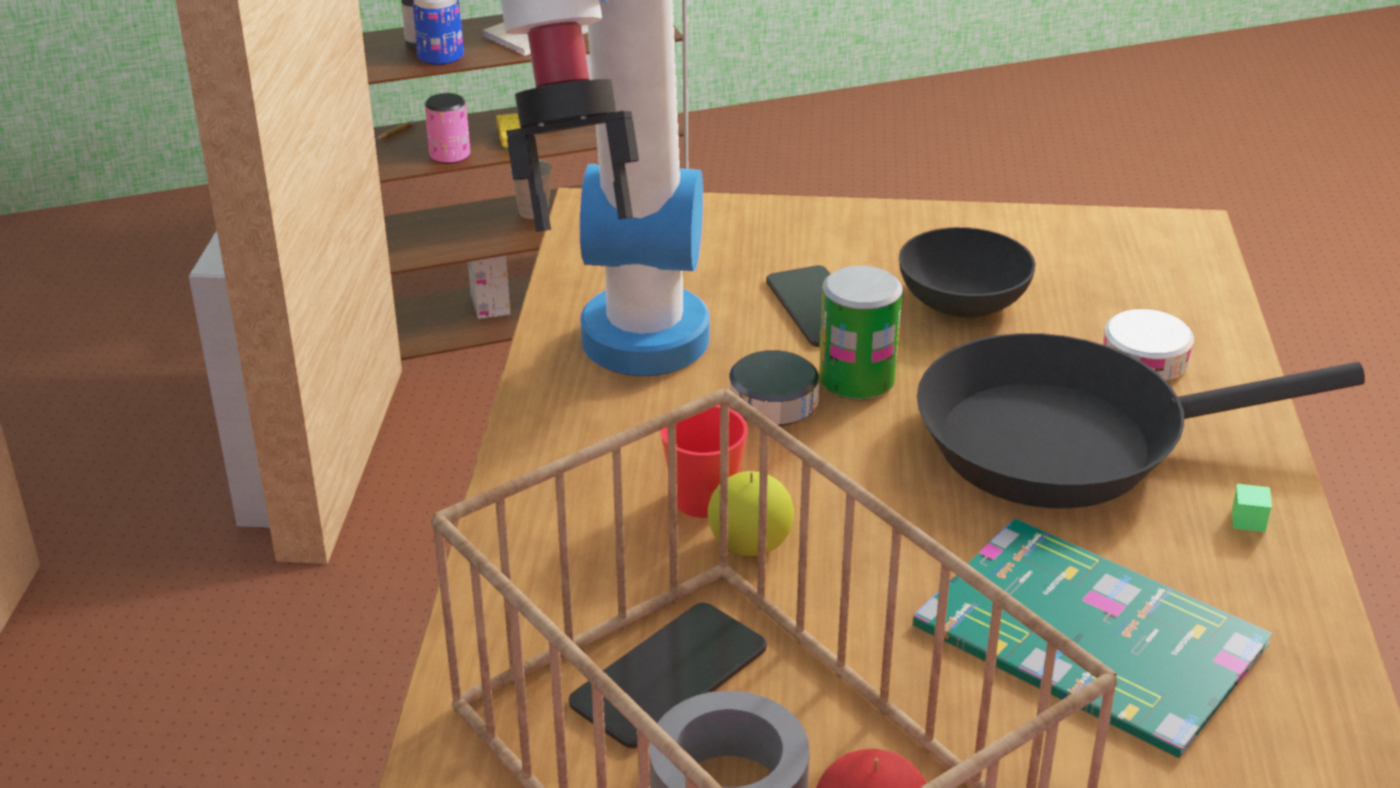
Operator: Would you say the can seen at column 1152, row 340 or the phone seen at column 674, row 667 is farther from the camera? Answer in a sentence.
Robot: It's the can.
Operator: Tell me how far into the scene the book seen at column 1112, row 621 sits, measured from the camera. Give it in metres. Tell me briefly.
Robot: 1.42 m or so.
Operator: What's the spatial distance between the cup seen at column 704, row 466 and the can seen at column 1152, row 340 in metres? Tell me briefly.
Robot: Around 0.50 m.
Operator: How much further from the lens than the point at column 507, row 628 is the point at column 766, row 374 in metres? Tell me briefly.
Robot: Close to 0.32 m.
Operator: The cup seen at column 704, row 466 is how far from the camera in metres? Tell me briefly.
Robot: About 1.51 m.
